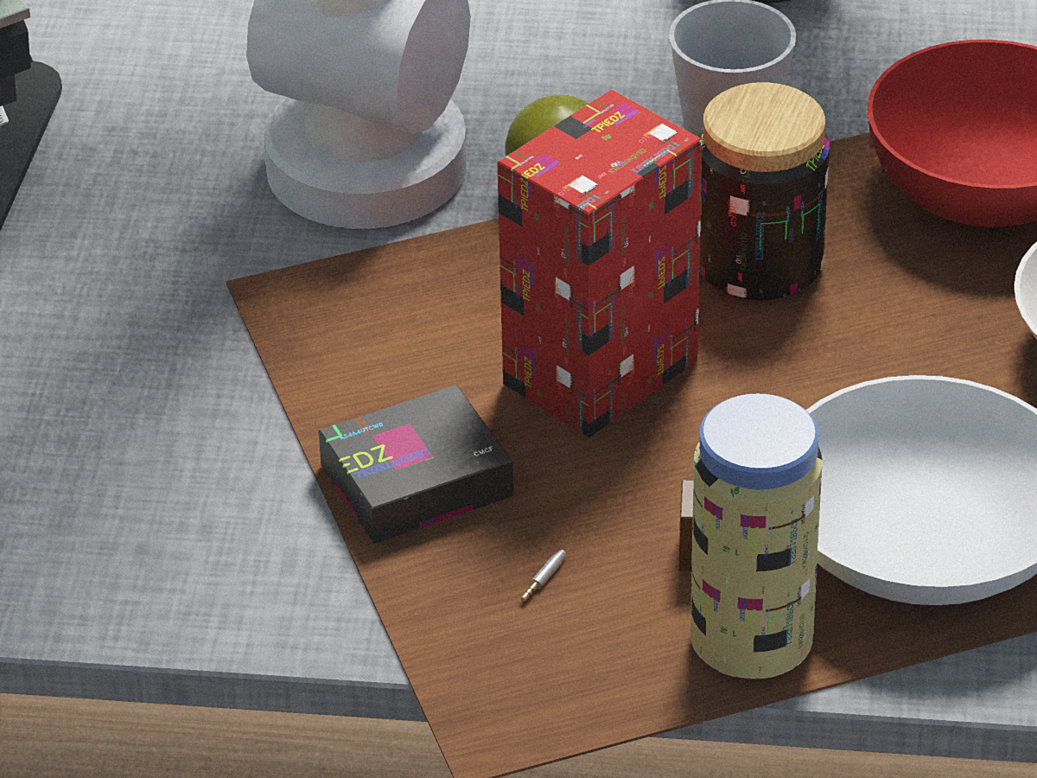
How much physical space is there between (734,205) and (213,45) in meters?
0.434

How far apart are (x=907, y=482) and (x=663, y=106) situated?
0.386 meters

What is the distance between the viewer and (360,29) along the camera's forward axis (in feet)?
6.929

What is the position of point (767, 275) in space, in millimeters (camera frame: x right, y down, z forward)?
(147, -67, 2106)

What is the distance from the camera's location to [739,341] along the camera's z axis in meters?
2.098

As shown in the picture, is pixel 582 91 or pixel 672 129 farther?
pixel 582 91

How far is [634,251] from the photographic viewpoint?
198.0 centimetres

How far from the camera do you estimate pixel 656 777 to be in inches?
117.09

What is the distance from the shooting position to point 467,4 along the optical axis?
2.167 m

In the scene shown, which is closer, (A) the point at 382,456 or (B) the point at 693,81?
(A) the point at 382,456

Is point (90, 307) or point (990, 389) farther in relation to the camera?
point (90, 307)

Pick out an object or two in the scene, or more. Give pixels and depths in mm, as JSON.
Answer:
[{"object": "cup", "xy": [727, 52], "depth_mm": 2241}, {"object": "bowl", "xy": [962, 130], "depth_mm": 2231}]

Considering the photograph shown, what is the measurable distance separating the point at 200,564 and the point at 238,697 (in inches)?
3.60

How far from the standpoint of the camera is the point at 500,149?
2.246 metres

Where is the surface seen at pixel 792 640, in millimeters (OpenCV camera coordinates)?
(144, 132, 1872)

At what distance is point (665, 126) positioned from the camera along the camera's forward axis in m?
1.986

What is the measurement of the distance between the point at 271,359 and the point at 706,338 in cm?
25.6

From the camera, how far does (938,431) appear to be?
6.580ft
